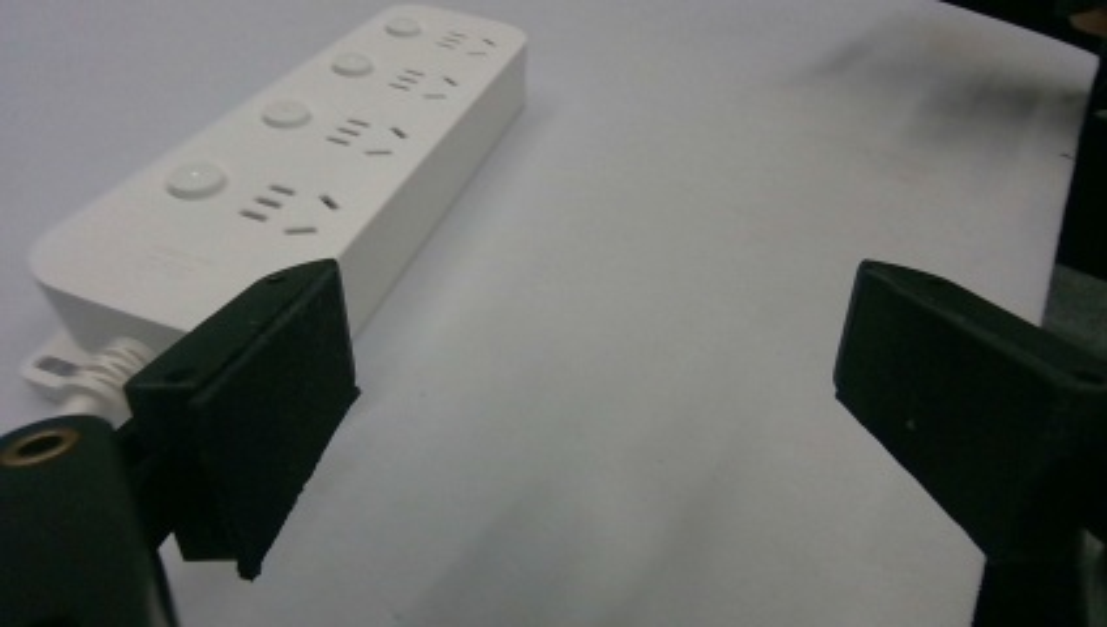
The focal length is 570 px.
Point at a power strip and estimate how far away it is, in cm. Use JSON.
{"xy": [325, 176], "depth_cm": 16.3}
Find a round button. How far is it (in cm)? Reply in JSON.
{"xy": [197, 178], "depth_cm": 15.3}
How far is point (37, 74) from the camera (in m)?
0.24
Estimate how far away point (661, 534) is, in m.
0.13
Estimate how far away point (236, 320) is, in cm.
7.6
